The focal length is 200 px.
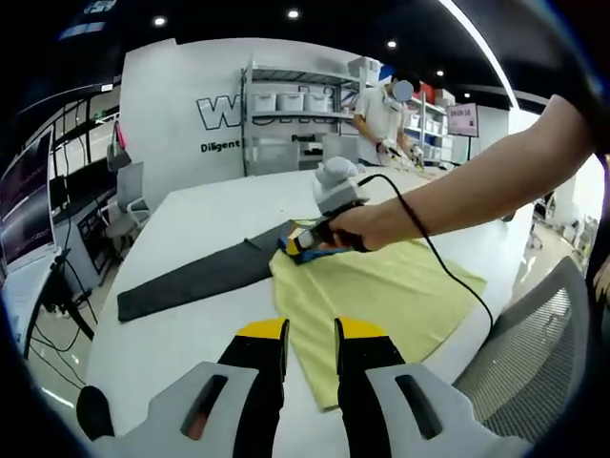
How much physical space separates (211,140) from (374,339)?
2.77 meters

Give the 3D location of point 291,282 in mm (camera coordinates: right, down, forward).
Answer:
(-30, 87, 316)

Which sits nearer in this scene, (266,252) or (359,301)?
(359,301)

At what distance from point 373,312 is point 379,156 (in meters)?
1.46

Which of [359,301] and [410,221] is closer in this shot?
[410,221]

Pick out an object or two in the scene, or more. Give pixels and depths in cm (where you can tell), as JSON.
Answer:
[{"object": "white table", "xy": [182, 325], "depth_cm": 22.5}, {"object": "shelving", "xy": [286, 114], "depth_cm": 202.4}, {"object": "yellow garment", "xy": [381, 303], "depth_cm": 27.6}, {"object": "black cable", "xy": [447, 272]}, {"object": "mesh office chair", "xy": [533, 354]}]

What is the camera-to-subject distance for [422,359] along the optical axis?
182 millimetres

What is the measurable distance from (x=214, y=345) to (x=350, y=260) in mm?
279

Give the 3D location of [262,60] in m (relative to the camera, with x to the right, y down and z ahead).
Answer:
(-0.648, -2.289, 2.003)

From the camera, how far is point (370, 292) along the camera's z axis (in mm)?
300

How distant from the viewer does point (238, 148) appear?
2443 millimetres

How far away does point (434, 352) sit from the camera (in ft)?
0.61

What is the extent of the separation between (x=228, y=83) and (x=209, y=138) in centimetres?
80.1

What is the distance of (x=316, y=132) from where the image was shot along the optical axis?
9.332 feet

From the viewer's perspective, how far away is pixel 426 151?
3386 mm

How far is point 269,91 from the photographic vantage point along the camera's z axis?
2.27 metres

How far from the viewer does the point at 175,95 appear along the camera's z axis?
1697 mm

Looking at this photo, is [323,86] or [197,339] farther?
[323,86]
